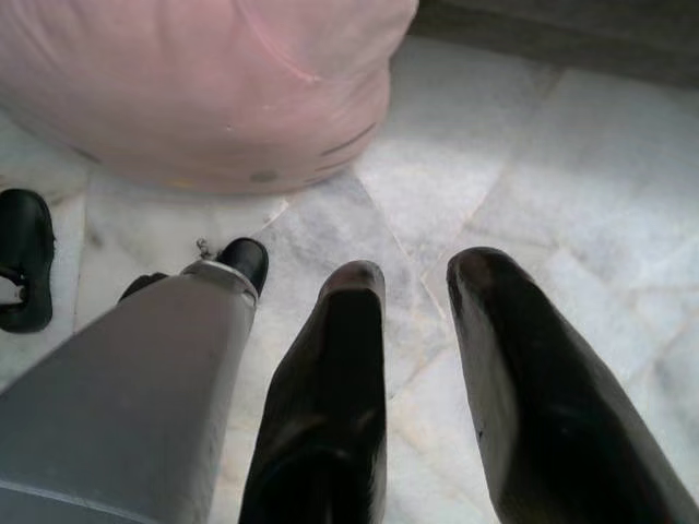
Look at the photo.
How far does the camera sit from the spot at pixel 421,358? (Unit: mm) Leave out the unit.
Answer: 647
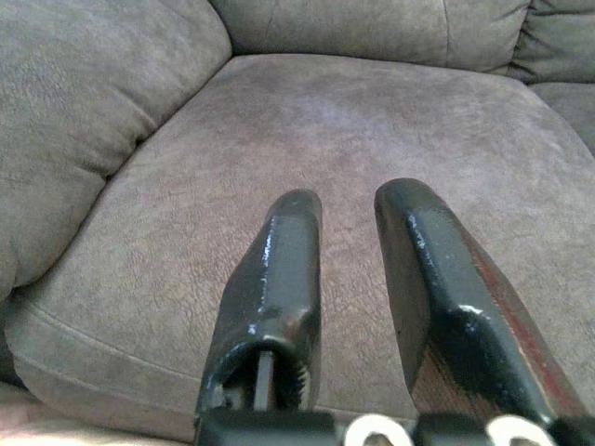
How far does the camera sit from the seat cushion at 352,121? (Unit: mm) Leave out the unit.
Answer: 395
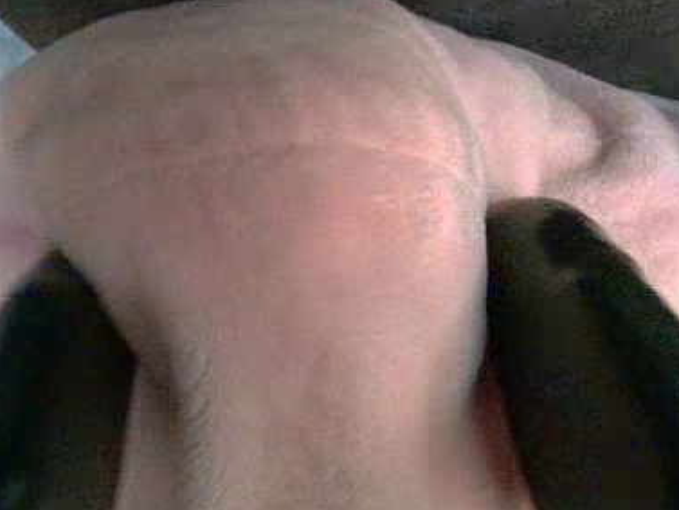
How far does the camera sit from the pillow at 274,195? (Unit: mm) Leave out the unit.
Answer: 68
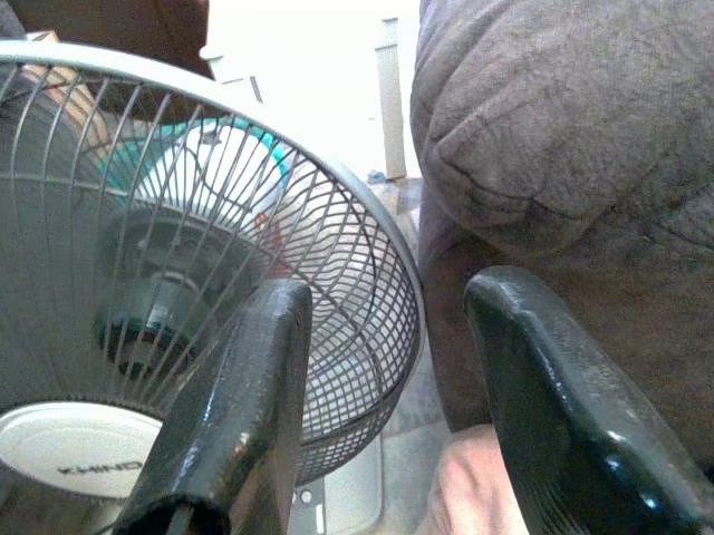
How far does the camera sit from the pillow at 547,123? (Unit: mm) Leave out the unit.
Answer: 125
